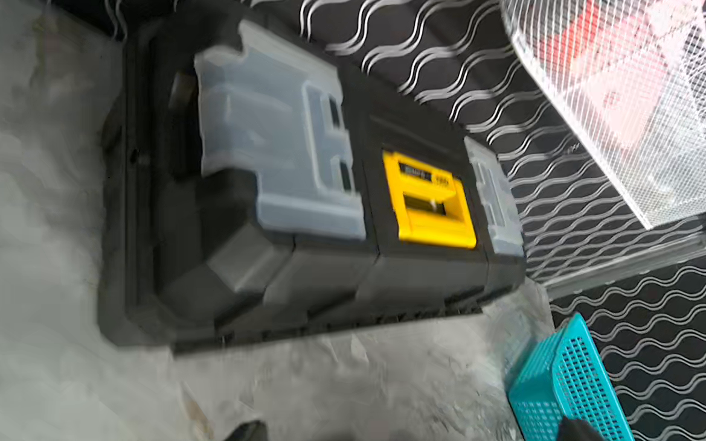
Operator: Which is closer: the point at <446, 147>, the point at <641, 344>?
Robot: the point at <446, 147>
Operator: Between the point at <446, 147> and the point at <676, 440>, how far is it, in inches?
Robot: 31.0 inches
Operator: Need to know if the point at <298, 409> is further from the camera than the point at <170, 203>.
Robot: yes
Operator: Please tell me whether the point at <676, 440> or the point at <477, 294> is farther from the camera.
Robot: the point at <676, 440>
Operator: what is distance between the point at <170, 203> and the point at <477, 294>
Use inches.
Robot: 11.6 inches
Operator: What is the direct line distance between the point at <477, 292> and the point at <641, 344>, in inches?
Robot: 26.6 inches
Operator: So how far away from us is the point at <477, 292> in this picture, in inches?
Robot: 15.9 inches
